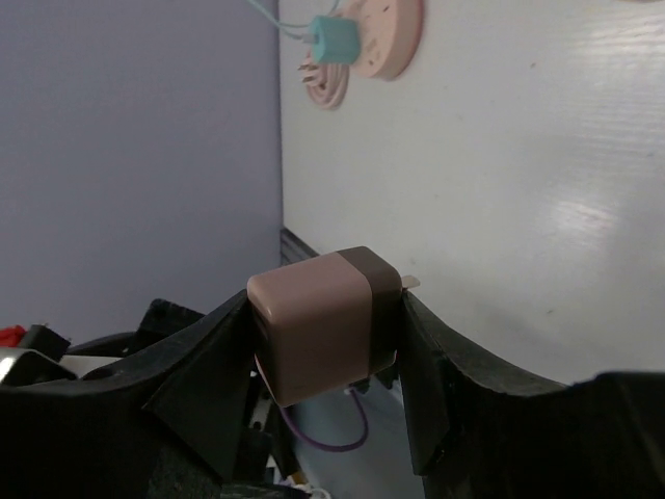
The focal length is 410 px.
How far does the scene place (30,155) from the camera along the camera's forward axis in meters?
0.56

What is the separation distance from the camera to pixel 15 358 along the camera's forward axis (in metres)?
0.20

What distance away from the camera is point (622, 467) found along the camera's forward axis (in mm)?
34

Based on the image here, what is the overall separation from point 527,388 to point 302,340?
72mm

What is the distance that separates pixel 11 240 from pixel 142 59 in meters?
0.33

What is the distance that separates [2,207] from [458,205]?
0.62 m

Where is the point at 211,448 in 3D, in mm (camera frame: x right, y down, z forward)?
(-31, 48, 96)

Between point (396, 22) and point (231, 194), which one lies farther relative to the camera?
point (231, 194)

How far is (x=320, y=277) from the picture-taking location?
12.7cm

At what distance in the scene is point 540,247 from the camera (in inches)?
11.99

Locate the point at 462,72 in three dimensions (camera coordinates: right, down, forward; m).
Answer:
(0.103, -0.148, 0.343)

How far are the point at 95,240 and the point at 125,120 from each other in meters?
0.20

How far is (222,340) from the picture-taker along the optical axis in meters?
0.10

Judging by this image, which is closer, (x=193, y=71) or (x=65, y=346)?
(x=65, y=346)

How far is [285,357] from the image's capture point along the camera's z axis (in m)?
0.12

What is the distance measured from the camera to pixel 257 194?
29.49 inches

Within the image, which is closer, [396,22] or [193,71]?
[396,22]
